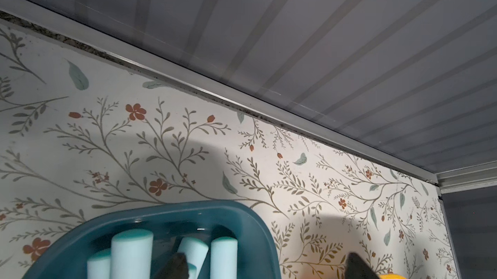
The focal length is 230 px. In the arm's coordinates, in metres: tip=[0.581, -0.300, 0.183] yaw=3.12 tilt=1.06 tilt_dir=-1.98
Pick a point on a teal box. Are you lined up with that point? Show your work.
Teal box: pixel (249, 223)
Spot straight below the gripper: (167, 261)
Error right in the image ≈ 0.050 m
Error up in the image ≈ 0.028 m
Image right, in the arm's axes = (cos(yaw), sin(yaw)) = (cos(3.12), sin(3.12)) = (-1.000, 0.022)
Image up, in the arm's axes = (-sin(yaw), cos(yaw)) = (-0.022, -1.000)
Move = error right × image right + error up × image up = 0.050 × (-1.000, 0.022) + 0.028 × (-0.022, -1.000) = (-0.051, -0.027) m
Target = tip + move = (0.581, -0.300) + (-0.051, -0.027) = (0.530, -0.327) m
Length of the move = √((-0.051)² + (-0.027)²) = 0.058 m
Lined up (within 0.02 m)? 0.058 ≥ 0.02, so no
